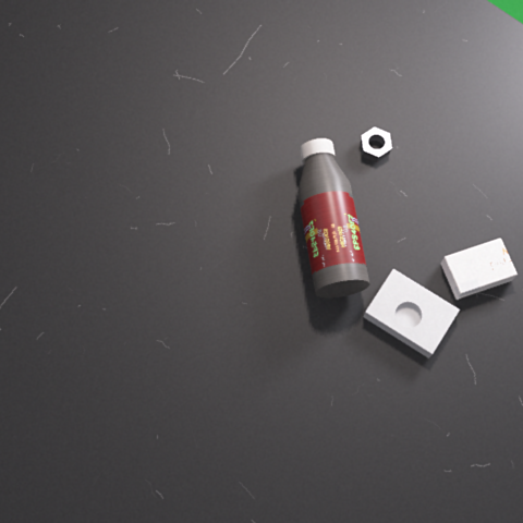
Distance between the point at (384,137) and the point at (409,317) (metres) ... 0.172
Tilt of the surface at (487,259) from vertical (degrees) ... 90
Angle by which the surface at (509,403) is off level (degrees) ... 0
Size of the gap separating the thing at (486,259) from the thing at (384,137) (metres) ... 0.112
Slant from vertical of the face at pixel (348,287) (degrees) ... 0
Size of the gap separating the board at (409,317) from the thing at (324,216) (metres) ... 0.010
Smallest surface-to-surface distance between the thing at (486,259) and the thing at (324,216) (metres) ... 0.072
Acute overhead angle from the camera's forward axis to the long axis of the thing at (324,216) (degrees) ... 13
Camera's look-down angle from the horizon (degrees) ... 71
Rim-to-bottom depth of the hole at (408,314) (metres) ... 0.006
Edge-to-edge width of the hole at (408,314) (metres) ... 0.024
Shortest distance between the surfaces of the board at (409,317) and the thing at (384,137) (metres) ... 0.110
